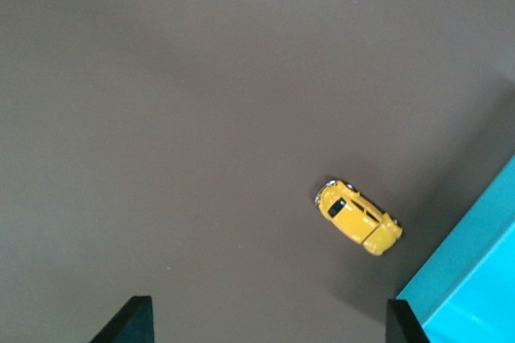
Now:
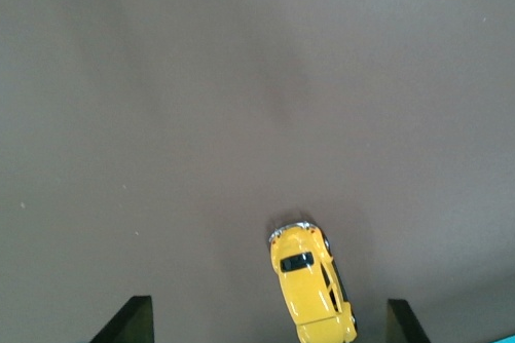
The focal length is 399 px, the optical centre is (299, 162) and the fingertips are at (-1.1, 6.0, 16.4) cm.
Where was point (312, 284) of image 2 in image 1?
[354, 215]
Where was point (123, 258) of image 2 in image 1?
[241, 264]
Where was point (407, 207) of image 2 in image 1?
[384, 135]
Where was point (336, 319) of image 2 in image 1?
[382, 227]
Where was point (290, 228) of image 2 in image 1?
[323, 190]
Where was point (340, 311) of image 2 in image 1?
[381, 221]
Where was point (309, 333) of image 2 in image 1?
[373, 244]
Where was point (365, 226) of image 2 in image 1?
[366, 162]
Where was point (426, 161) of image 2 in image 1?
[378, 102]
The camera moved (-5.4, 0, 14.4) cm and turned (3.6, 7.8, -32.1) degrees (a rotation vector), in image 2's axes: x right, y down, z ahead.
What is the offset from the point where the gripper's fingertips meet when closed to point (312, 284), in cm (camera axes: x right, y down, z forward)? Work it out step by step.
Match in image 1: (354, 215)
Lens distortion: small
With the camera's turn undone = (354, 215) rotated by (-3.6, -7.8, 32.1) degrees = (259, 246)
Disparity in x = 259 - 312 = -53 px
Pixels from centre = 259 - 299 = -40 px
Depth = (focal length * move right - pixels from centre * move ahead) / disparity = (399 * (-5.4) - (-40) * 14.4) / (-53) = (-2154.6 - (-576)) / (-53) = -1578.6 / (-53) = 29.8 cm
Right of the camera = (x - centre x) * depth / focal length = (312 - 299) * 29.8 / 399 = 1.0 cm
Down from the camera = (y - centre y) * depth / focal length = (284 - 162) * 29.8 / 399 = 9.1 cm
From the fingertips = (right, down, depth) - fingertips = (1.0, 9.1, 29.8) - (-1.1, 6.0, 16.4) = (2.1, 3.1, 13.4) cm
Between the fingers? no
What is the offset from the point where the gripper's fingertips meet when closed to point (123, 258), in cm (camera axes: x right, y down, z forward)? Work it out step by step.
Match in image 1: (241, 264)
Lens distortion: small
With the camera's turn undone = (241, 264) rotated by (-3.6, -7.8, 32.1) degrees = (130, 230)
Disparity in y = 230 - 258 = -28 px
Pixels from centre = 230 - 162 = 68 px
Depth = (focal length * move down - pixels from centre * move ahead) / disparity = (399 * 0 - 68 * 14.4) / (-28) = (0 - 979.2) / (-28) = -979.2 / (-28) = 35.0 cm
Right of the camera = (x - centre x) * depth / focal length = (123 - 299) * 35.0 / 399 = -15.4 cm
Down from the camera = (y - centre y) * depth / focal length = (258 - 162) * 35.0 / 399 = 8.4 cm
From the fingertips = (right, down, depth) - fingertips = (-15.4, 8.4, 35.0) - (-1.1, 6.0, 16.4) = (-14.3, 2.4, 18.6) cm
Between the fingers? no
